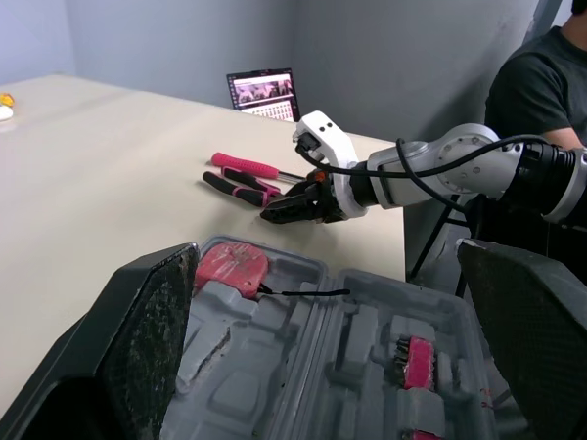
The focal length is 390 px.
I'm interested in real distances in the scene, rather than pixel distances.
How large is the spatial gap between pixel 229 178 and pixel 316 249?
0.582 ft

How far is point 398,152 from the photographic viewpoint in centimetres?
34.9

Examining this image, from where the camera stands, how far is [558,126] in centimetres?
82.7

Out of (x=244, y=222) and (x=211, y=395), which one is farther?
(x=244, y=222)

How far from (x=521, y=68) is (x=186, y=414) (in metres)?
0.971

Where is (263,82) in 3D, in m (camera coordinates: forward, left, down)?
(1.048, 0.081, -0.375)

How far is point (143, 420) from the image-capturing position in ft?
0.218

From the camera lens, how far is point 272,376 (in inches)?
9.58

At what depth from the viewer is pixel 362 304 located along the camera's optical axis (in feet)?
1.038

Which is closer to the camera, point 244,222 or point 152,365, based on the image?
point 152,365

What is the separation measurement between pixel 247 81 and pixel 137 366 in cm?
102.2

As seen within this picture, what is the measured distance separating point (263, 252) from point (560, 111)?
2.700ft

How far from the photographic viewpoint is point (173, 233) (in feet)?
1.224

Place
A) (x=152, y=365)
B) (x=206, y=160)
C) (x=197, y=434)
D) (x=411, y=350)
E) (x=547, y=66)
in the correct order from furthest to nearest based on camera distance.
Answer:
(x=547, y=66) > (x=206, y=160) > (x=411, y=350) > (x=197, y=434) > (x=152, y=365)

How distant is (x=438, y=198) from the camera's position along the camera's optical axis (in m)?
0.338

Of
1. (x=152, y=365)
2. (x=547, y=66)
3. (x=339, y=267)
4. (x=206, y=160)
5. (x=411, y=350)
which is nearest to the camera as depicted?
(x=152, y=365)

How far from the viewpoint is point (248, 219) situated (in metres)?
0.416

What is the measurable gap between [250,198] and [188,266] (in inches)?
13.88

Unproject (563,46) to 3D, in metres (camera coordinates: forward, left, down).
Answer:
(0.865, -0.614, -0.396)

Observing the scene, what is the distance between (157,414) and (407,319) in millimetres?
265

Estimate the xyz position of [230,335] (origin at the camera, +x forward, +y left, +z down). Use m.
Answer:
(0.264, 0.043, 0.079)

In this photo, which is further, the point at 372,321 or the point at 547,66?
the point at 547,66

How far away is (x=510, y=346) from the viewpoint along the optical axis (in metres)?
0.079
